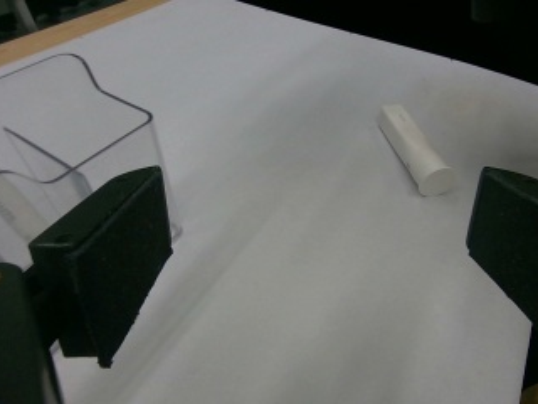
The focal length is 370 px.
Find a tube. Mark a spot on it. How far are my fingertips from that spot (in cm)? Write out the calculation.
Where the fingertips would meet: pixel (325, 208), depth ≈ 11.2 cm
Tube: pixel (419, 150), depth ≈ 26.2 cm
Forward = object depth − fingertip depth = 26.2 − 11.2 = 15.0 cm
Right of the fingertips ≈ 8.1 cm
Down from the fingertips ≈ -3.9 cm
Distance = √(forward² + right² + down²) = √(15.0² + 8.1² + (-3.9)²) = 17.5 cm
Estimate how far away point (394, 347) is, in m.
0.19
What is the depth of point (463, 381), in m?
0.18
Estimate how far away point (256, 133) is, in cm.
30.9
